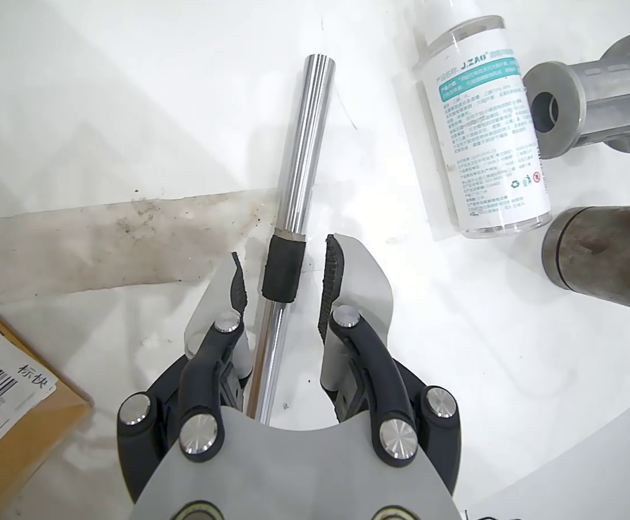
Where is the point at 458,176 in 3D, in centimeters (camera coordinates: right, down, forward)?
(7.0, -4.1, 13.4)

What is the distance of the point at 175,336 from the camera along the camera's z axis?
156 mm

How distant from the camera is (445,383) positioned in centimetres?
17.2

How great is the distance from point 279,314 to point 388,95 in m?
0.137

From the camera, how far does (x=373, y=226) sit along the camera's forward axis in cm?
15.7

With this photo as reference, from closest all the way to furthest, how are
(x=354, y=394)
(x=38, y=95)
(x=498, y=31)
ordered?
(x=354, y=394), (x=498, y=31), (x=38, y=95)

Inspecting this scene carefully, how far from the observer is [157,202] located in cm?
14.6

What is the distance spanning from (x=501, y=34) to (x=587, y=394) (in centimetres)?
23.4

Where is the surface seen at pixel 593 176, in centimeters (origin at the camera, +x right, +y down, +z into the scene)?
(17.8, -5.3, 16.4)

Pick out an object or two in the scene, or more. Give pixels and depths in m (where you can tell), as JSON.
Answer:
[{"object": "spool", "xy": [602, 106]}, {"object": "bottle", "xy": [480, 128], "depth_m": 0.118}, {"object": "cylinder", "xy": [620, 260]}, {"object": "rod", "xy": [303, 144], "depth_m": 0.142}]

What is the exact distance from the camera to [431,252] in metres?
0.162

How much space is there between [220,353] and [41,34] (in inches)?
8.00

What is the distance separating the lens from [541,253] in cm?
16.7

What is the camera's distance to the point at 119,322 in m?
0.153

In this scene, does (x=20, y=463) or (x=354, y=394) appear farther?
(x=20, y=463)

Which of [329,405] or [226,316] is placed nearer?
[226,316]

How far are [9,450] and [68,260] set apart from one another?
0.093 m

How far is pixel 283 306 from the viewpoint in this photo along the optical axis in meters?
0.152
